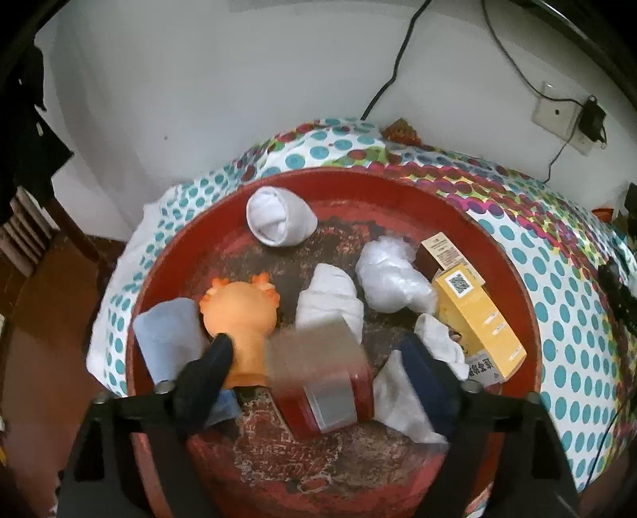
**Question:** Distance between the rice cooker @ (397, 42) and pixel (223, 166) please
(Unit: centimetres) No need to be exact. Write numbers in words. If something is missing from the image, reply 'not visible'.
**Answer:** not visible

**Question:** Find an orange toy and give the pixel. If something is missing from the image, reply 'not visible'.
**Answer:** (239, 311)

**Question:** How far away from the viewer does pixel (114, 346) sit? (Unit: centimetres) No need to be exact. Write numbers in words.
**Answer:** Twenty-eight centimetres

